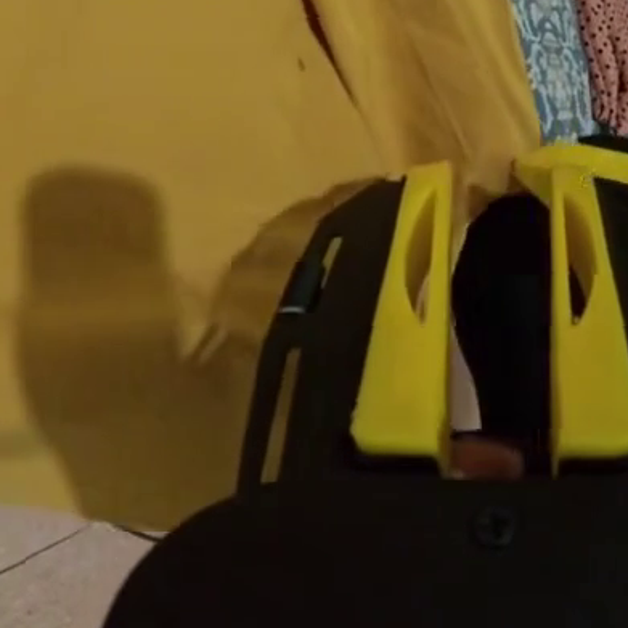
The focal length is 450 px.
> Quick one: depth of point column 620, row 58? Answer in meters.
0.508 m
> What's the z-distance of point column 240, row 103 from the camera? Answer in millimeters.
229 mm
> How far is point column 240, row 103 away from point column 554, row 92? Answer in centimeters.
41.4 cm
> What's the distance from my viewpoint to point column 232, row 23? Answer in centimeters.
21.8 cm
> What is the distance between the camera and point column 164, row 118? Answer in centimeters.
21.1 cm
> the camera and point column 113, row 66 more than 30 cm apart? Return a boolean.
false
